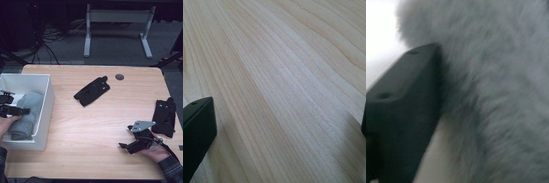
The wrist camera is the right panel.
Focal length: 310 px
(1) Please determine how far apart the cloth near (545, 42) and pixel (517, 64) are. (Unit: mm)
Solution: 10 mm
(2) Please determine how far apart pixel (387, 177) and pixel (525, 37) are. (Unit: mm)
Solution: 50 mm
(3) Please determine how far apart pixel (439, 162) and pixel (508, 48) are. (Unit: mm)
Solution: 69 mm
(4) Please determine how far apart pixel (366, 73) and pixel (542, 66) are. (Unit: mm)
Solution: 91 mm
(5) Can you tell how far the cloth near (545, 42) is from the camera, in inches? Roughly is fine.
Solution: 3 in
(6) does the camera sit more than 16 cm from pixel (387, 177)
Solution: no
